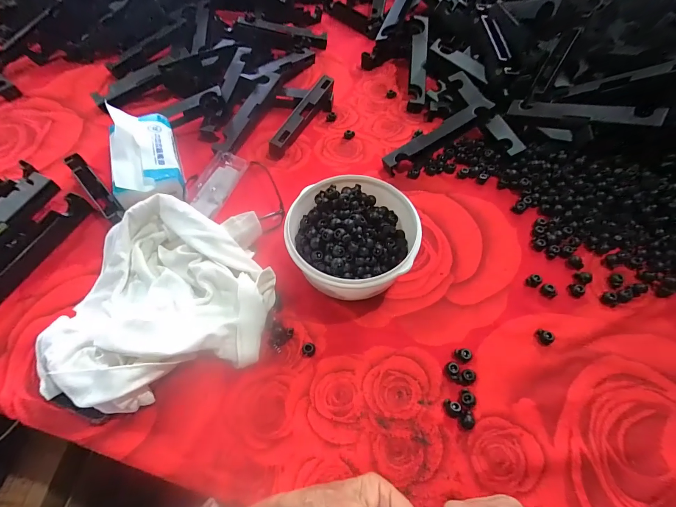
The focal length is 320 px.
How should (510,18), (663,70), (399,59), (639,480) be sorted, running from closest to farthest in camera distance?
(639,480), (663,70), (510,18), (399,59)

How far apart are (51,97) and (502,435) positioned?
917 mm

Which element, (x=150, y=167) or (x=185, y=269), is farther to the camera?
(x=150, y=167)

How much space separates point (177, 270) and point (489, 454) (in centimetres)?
41.1

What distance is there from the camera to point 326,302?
42.9 centimetres

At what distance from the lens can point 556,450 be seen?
331 millimetres

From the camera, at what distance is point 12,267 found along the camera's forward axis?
42.4cm

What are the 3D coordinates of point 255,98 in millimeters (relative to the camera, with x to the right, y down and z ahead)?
(-144, -272, 570)

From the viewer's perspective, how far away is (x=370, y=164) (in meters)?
0.547

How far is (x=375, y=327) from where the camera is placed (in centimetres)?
40.9

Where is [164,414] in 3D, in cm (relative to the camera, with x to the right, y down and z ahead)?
(-19.0, 17.6, 35.6)

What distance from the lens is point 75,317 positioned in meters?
0.389

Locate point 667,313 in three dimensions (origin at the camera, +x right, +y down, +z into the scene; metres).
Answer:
(0.417, 0.075, 0.410)

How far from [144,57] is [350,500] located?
2.683 ft

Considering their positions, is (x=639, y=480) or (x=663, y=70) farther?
(x=663, y=70)

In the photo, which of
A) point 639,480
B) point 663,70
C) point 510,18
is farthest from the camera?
point 510,18

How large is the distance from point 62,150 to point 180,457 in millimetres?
549

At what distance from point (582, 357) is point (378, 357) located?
23.4 cm

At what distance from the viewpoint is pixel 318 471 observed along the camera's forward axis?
32.6cm

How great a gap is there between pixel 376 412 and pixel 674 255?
45.5cm

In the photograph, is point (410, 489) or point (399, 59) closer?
point (410, 489)

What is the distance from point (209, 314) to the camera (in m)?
0.393

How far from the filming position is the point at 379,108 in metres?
0.622
